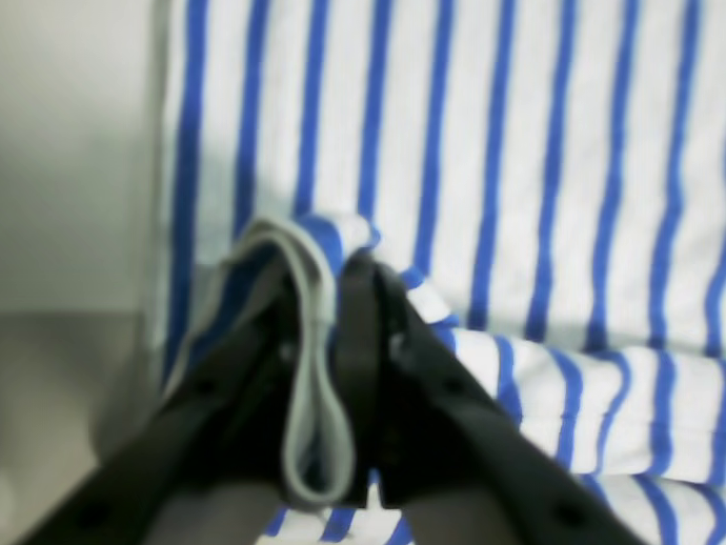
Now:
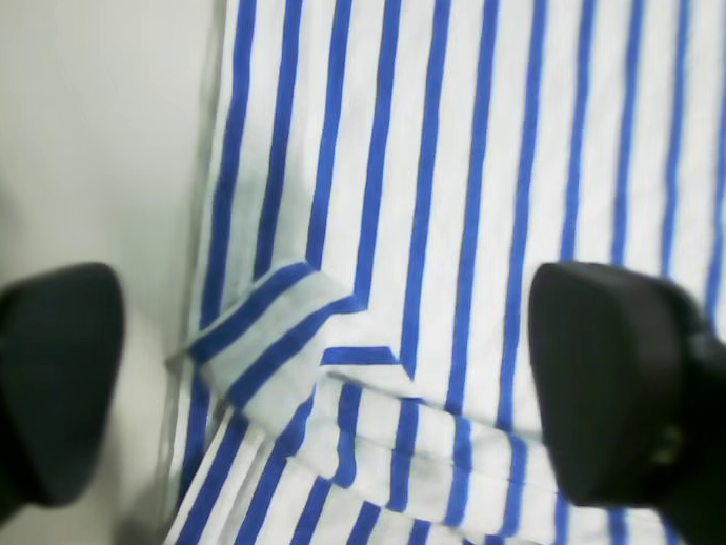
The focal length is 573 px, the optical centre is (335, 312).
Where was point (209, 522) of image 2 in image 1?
hidden
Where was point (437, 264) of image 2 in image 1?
[462, 94]
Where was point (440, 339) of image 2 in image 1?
[464, 189]
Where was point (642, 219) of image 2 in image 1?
[722, 33]
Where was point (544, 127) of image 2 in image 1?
out of view
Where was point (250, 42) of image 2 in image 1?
out of view
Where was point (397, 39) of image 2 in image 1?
out of view
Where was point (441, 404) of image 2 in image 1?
[463, 267]
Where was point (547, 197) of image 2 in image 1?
[604, 4]
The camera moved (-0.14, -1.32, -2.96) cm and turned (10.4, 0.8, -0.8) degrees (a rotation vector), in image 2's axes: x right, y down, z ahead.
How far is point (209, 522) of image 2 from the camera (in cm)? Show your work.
In image 1: hidden, so can't triangulate
Estimated depth ≈ 18.4 cm
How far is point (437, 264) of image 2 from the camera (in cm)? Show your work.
In image 1: (462, 94)
Lens distortion: small
Corrected for the turn = (462, 94) rotated by (-10.4, -0.8, 0.8) degrees = (450, 209)
Parallax in y = 209 - 264 = -55 px
Pixels from centre = 209 - 312 = -103 px
Depth = (focal length × move down - pixels from centre × move ahead) / parallax = (573 × (-1.32) - (-103) × (-2.96)) / (-55) = (-756.36 - 304.88) / (-55) = -1061.24 / (-55) = 19.3 cm
